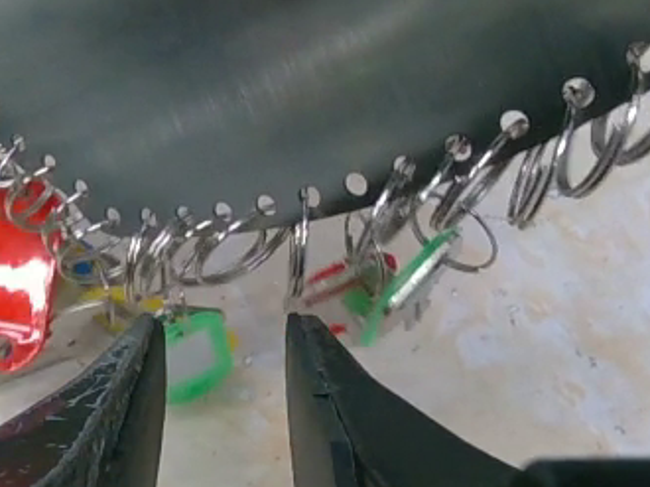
Q1. To drag the green tag @ <213, 357> toward the centre of the photo, which way should it be pulled, left or right?
A1. right

Q2. Which side of the red tag @ <10, 284>, right or left in the camera view, faces away from the green tag @ <213, 357>?
A2. left

